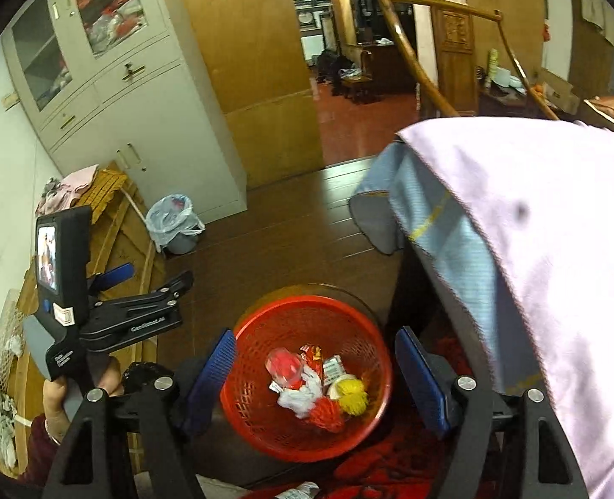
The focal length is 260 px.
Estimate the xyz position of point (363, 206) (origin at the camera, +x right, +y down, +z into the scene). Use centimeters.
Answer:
(6.3, -4.9, 28.6)

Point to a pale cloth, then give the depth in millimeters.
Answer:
[527,237], 116 millimeters

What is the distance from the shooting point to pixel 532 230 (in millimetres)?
117

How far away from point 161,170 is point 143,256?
407 millimetres

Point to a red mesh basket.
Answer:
[273,419]

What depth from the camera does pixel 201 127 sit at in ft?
3.216

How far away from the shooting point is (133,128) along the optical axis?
2.777 ft

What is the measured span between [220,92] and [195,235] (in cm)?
79.3

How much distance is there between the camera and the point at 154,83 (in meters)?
0.746

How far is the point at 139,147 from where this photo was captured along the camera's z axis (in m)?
0.918

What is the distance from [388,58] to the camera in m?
2.409

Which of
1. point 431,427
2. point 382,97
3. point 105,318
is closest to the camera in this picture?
point 431,427

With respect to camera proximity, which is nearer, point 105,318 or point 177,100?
point 105,318

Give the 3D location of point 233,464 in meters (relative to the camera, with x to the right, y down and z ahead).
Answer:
(-0.250, 0.689, 0.605)

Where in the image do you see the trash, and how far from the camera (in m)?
(311, 381), 0.330 m

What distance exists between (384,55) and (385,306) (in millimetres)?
3006

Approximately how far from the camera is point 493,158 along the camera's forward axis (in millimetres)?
164

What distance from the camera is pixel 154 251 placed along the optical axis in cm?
109.6

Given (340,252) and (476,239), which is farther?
(340,252)

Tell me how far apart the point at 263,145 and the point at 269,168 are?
6.56 inches
